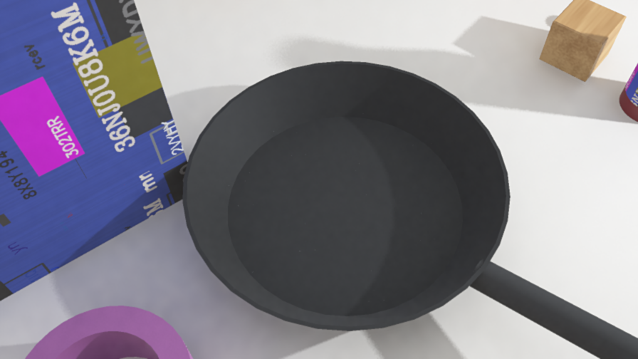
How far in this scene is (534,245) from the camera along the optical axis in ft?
1.54

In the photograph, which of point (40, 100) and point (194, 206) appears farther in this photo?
point (194, 206)

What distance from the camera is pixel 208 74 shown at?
58.2cm

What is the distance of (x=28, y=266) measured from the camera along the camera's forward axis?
446 millimetres

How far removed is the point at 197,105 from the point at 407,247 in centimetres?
23.4

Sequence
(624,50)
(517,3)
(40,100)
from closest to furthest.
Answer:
1. (40,100)
2. (624,50)
3. (517,3)

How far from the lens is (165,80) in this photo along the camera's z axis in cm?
57.9

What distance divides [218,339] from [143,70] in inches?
7.50

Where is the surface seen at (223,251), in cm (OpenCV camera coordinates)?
(-7.0, 5.3, 45.1)

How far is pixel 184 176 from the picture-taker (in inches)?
18.07

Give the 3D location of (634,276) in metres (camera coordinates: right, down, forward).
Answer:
(0.232, 0.071, 0.453)

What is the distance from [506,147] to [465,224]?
3.66 inches

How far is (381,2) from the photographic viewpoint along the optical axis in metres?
0.64

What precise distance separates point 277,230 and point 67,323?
0.16 metres

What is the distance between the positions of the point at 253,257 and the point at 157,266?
0.07 meters

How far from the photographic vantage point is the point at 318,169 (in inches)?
20.09

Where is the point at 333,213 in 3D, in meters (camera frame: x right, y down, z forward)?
(0.012, 0.027, 0.486)

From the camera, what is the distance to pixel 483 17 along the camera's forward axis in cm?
61.9

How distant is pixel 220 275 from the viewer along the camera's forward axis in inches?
16.20

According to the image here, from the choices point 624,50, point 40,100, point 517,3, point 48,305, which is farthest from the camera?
point 517,3

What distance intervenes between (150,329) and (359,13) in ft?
1.26

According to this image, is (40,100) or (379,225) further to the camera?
(379,225)

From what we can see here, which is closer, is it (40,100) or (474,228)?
(40,100)
